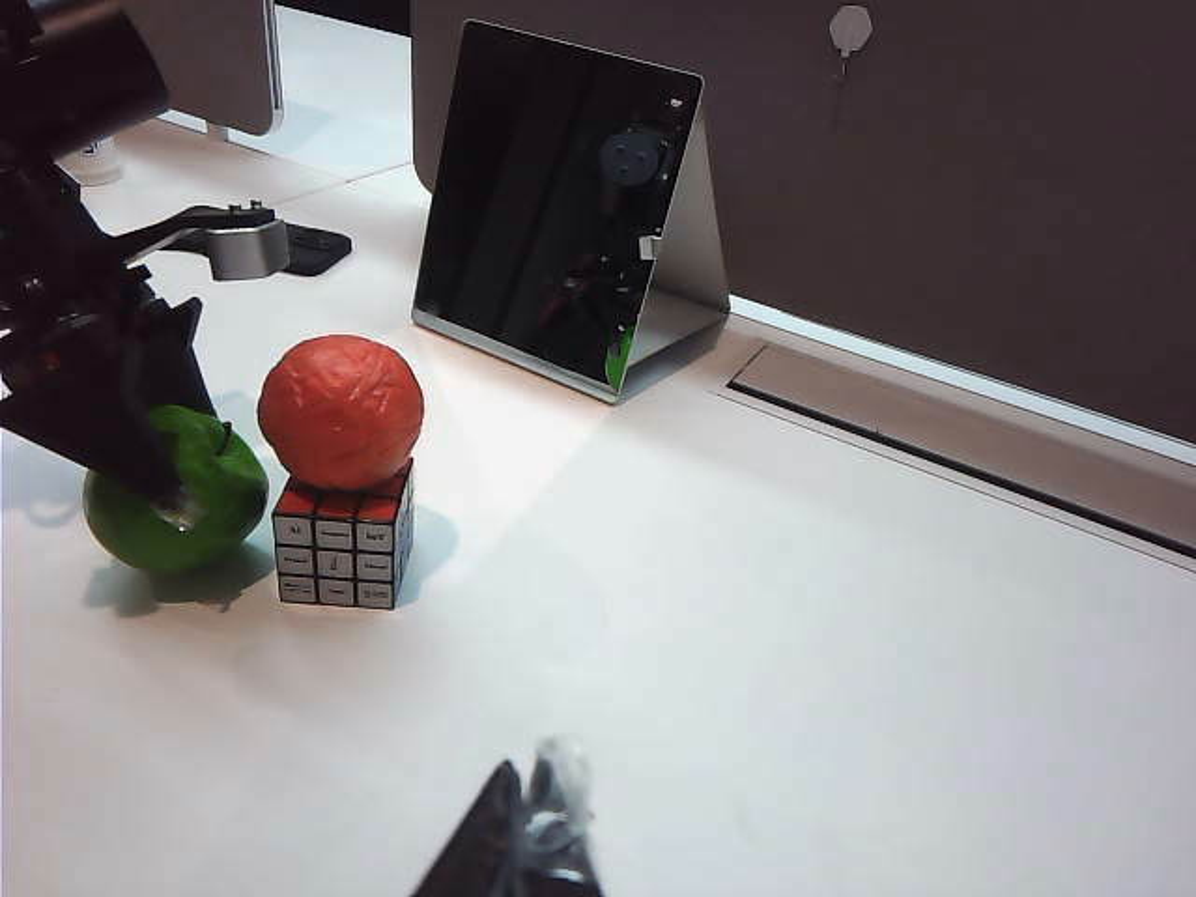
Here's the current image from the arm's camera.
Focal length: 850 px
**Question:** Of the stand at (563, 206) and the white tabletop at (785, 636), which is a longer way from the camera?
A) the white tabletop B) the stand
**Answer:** B

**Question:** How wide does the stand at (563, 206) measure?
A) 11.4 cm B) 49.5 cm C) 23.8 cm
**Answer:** C

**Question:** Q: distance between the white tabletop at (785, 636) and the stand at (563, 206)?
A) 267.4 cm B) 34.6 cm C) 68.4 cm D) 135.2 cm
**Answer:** B

